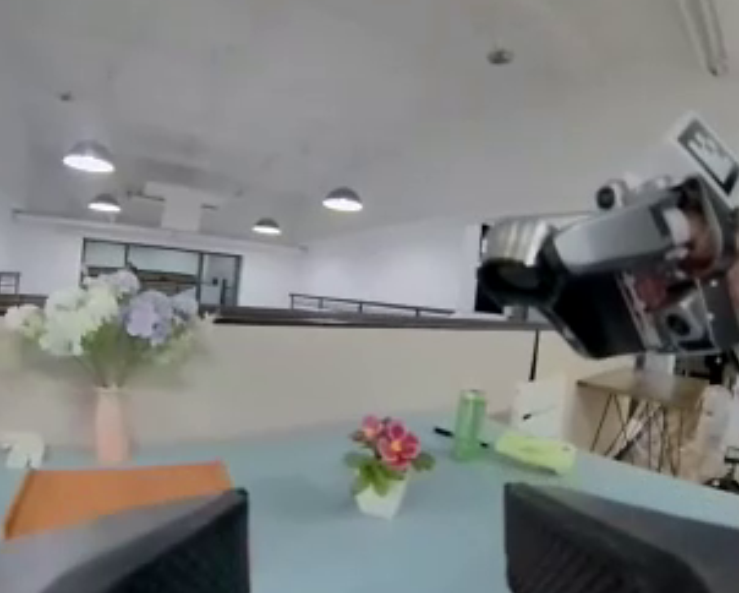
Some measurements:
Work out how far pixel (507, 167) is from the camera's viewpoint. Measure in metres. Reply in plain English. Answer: Close to 4.07 m.
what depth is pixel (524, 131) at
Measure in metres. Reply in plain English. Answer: It's roughly 3.74 m from the lens.
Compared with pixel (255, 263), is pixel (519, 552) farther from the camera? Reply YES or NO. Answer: NO
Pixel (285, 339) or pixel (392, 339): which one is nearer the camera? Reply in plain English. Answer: Pixel (285, 339) is closer.
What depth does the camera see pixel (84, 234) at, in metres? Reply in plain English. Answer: The camera is 5.35 m from pixel (84, 234).
